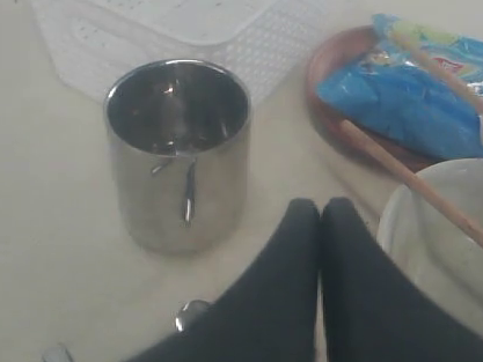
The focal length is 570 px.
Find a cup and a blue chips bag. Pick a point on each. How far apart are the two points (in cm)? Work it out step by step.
Cup: pixel (178, 113), depth ~ 30.7 cm
Blue chips bag: pixel (381, 90), depth ~ 33.7 cm
Difference in the image plane ~ 11.3 cm
Depth difference = 33.7 - 30.7 = 3.0 cm
Total distance = sqrt(difference in the image plane**2 + depth difference**2) = sqrt(11.3**2 + 3.0**2) = 11.7 cm
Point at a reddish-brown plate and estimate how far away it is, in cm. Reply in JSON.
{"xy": [345, 46], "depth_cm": 41.1}
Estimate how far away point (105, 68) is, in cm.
35.1
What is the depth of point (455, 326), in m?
0.070
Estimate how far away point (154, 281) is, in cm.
29.1
